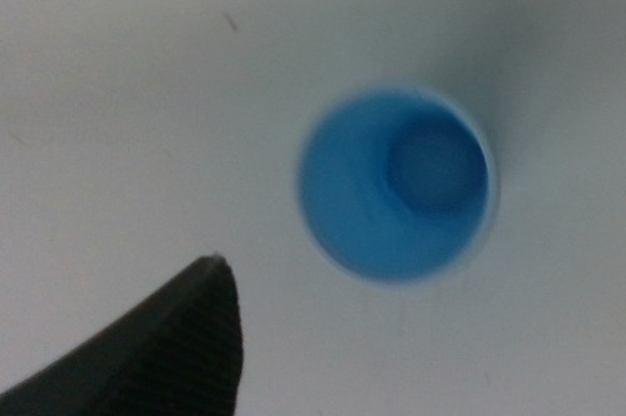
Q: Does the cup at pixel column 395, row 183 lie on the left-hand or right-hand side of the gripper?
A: left
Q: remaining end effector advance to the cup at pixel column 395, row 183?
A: 18.7 cm
